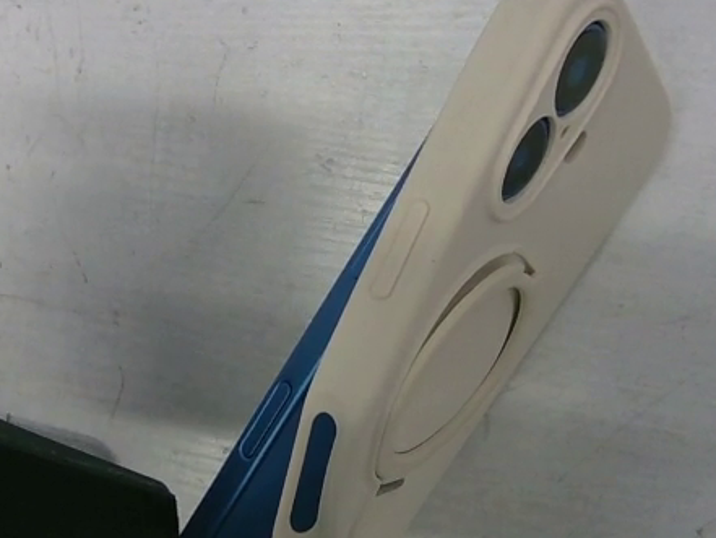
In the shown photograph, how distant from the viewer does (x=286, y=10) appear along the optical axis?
6.41 inches

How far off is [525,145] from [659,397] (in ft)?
0.31

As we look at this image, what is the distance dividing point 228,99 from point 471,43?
64mm

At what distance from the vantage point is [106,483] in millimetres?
128

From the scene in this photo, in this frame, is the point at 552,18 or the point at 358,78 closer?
the point at 552,18

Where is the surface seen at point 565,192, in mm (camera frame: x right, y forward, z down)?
(39, 125, -14)

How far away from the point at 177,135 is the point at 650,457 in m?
0.15

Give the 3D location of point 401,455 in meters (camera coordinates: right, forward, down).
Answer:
(0.009, 0.132, 0.039)

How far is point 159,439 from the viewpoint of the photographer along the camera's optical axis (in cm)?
20.1

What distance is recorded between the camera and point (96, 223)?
18.9 centimetres

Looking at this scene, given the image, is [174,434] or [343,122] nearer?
[343,122]

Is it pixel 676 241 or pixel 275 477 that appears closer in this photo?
pixel 275 477

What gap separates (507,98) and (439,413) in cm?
7.2

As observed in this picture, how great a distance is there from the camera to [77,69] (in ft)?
0.59

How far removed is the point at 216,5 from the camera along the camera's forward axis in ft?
0.55

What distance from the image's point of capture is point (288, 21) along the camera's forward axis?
0.16m

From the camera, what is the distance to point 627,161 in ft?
0.46
